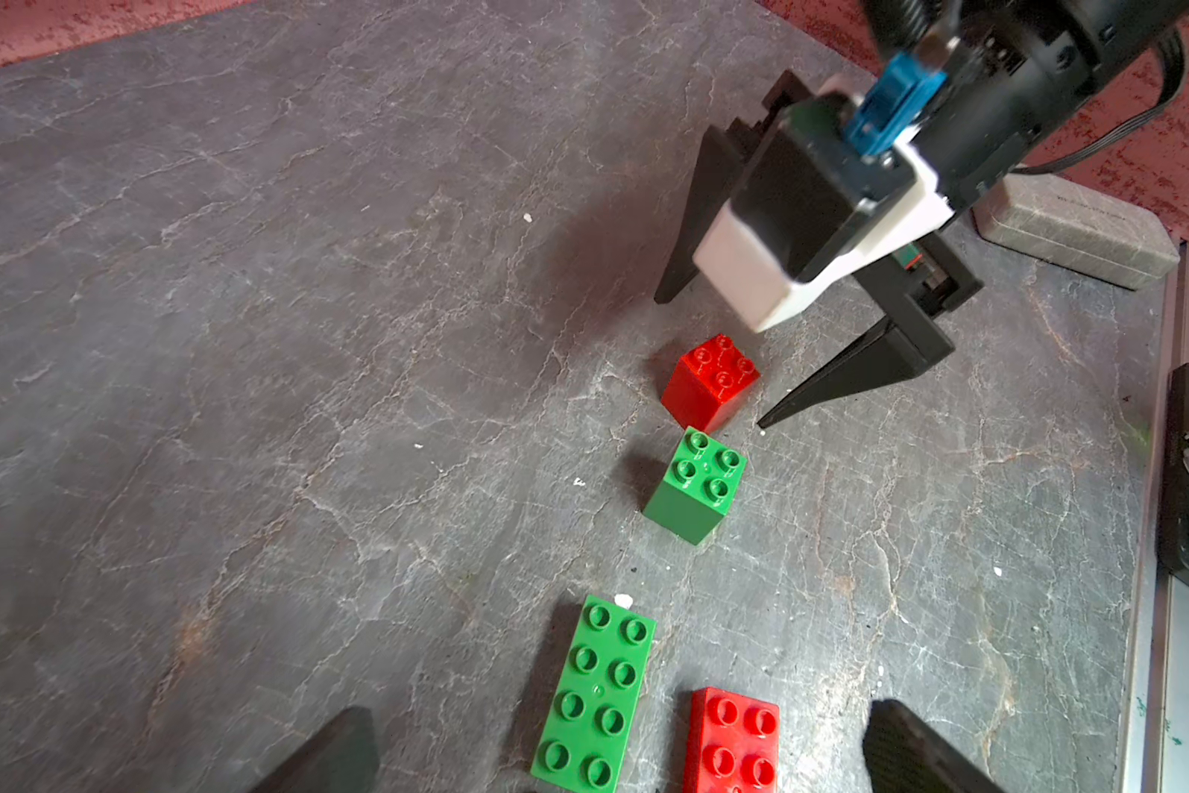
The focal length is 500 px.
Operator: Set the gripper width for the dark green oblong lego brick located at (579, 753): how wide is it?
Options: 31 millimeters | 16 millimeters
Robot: 31 millimeters
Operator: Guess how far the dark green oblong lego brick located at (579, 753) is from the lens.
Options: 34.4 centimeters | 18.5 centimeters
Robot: 18.5 centimeters
